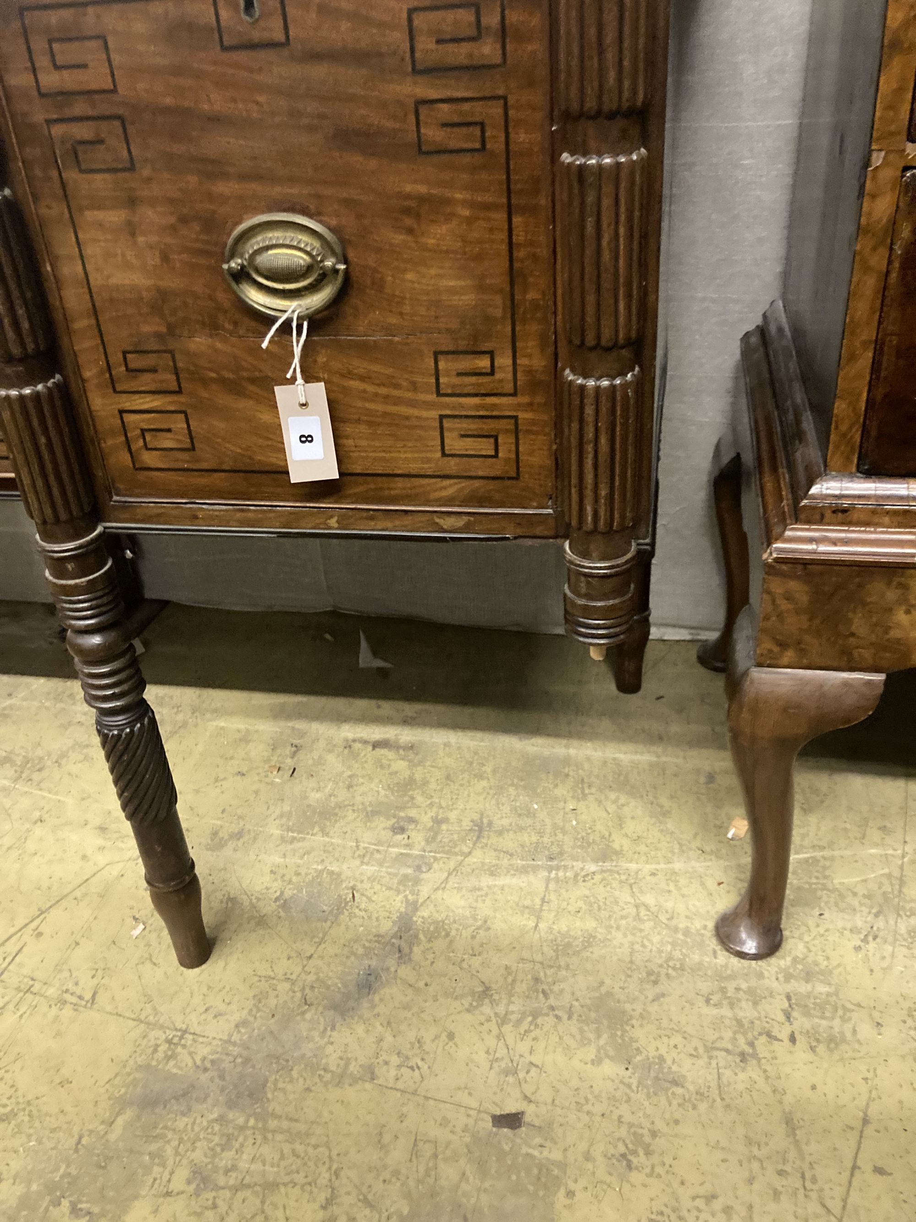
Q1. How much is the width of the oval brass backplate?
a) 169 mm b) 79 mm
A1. b)

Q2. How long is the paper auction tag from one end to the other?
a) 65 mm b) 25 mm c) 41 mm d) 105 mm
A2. a)

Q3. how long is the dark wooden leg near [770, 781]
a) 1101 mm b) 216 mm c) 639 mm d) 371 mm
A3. b)

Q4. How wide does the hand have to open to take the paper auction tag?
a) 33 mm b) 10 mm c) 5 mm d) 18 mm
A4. a)

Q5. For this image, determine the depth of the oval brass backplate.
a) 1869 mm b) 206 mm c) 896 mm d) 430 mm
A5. c)

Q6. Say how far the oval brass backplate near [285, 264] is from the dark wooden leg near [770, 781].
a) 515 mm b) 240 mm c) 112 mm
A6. a)

